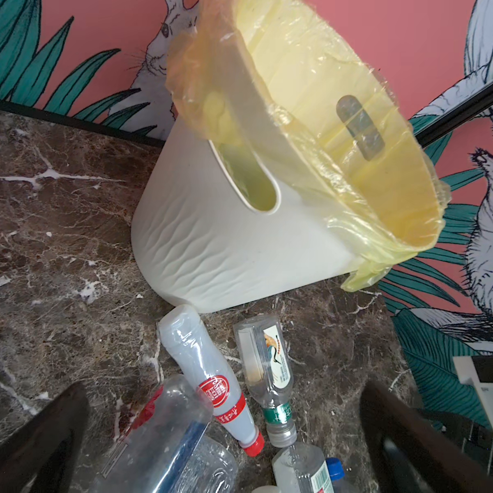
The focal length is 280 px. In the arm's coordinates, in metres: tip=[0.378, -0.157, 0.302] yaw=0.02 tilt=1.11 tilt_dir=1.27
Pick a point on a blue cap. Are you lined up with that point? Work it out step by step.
Blue cap: pixel (338, 471)
Going straight down, the gripper lands at: (83, 412)
Error right in the image ≈ 0.357 m
Error up in the image ≈ -0.068 m
Image right, in the arm's axes = (cos(yaw), sin(yaw)) = (cos(0.02), sin(0.02)) = (1.000, 0.020)
Image up, in the arm's axes = (-sin(yaw), cos(yaw)) = (-0.020, 1.000)
Move = error right × image right + error up × image up = 0.357 × (1.000, 0.020) + (-0.068) × (-0.020, 1.000) = (0.358, -0.061) m
Goal = tip + move = (0.378, -0.157) + (0.358, -0.061) = (0.736, -0.218) m
Length of the move = √(0.358² + (-0.061)²) = 0.363 m
Lined up (within 0.02 m)? 0.363 ≥ 0.02, so no
